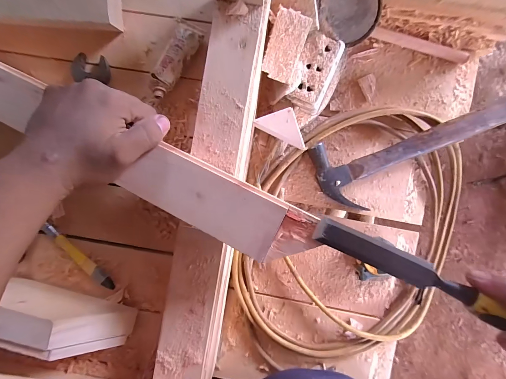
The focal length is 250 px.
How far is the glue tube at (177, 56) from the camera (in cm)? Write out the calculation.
Endpoints: (191, 24), (156, 97)
Real span ≈ 10.4 cm
Span in the image = √((191 - 156)² + (97 - 24)²) = 81 px
Distance = focal length × real span / span in the image = 250 × 10.4 / 81 = 32.1 cm
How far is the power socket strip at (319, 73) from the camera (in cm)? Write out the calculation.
Endpoints: (329, 37), (301, 109)
Real span ≈ 11.6 cm
Span in the image = √((329 - 301)² + (109 - 37)²) = 77 px
Distance = focal length × real span / span in the image = 250 × 11.6 / 77 = 37.7 cm
